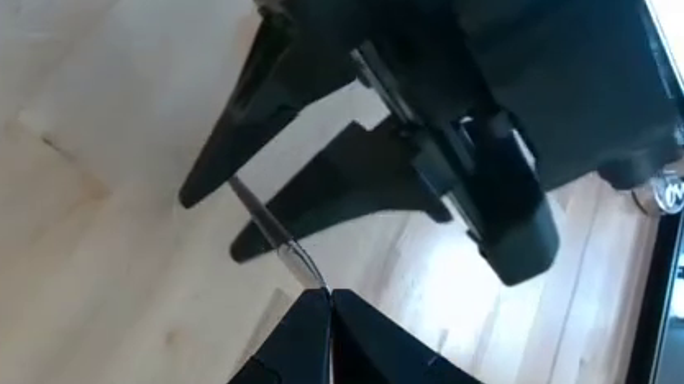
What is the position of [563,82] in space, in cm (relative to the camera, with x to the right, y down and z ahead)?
(5.5, -2.7, 14.2)

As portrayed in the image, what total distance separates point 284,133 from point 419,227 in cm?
11.1

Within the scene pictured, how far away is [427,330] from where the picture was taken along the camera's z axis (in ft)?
1.07

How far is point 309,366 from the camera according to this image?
0.233ft

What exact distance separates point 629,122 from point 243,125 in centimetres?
10.8

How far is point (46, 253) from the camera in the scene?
0.589 feet

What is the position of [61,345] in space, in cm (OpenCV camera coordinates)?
(-10.1, 5.5, 18.0)

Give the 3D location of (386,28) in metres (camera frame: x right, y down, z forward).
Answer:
(0.013, -0.049, 0.166)

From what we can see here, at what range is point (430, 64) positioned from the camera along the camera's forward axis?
0.17m

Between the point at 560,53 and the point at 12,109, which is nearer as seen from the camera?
the point at 560,53

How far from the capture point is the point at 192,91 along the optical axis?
22.7 centimetres

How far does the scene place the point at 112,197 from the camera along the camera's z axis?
19.8 centimetres

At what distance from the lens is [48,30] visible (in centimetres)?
18.7

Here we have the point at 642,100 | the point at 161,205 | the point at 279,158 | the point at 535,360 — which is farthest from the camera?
the point at 535,360

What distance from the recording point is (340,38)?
0.16 metres

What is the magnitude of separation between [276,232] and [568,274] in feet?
1.11

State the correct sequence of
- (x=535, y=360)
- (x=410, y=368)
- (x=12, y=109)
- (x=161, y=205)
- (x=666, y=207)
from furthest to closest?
1. (x=666, y=207)
2. (x=535, y=360)
3. (x=161, y=205)
4. (x=12, y=109)
5. (x=410, y=368)

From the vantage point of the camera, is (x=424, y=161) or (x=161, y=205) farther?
(x=161, y=205)

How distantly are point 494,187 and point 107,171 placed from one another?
143 mm

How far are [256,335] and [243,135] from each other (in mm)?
106

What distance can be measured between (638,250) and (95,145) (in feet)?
1.78

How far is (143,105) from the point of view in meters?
0.21

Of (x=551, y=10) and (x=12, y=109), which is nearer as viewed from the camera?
(x=551, y=10)
